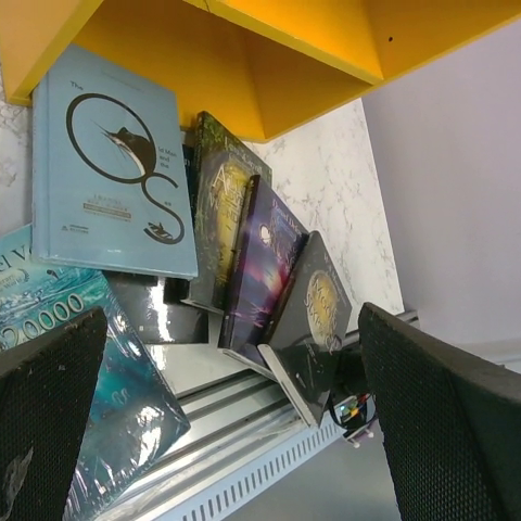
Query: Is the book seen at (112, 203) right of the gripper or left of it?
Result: Left.
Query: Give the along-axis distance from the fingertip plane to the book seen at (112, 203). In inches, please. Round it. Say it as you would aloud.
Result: Seven inches.
